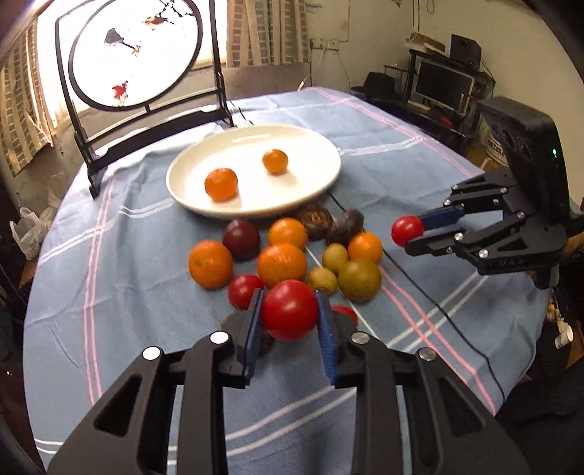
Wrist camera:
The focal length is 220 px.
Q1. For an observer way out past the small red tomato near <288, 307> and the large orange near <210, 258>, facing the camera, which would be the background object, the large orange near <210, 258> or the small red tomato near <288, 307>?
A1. the small red tomato

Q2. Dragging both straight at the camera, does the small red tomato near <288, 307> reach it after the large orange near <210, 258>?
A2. no

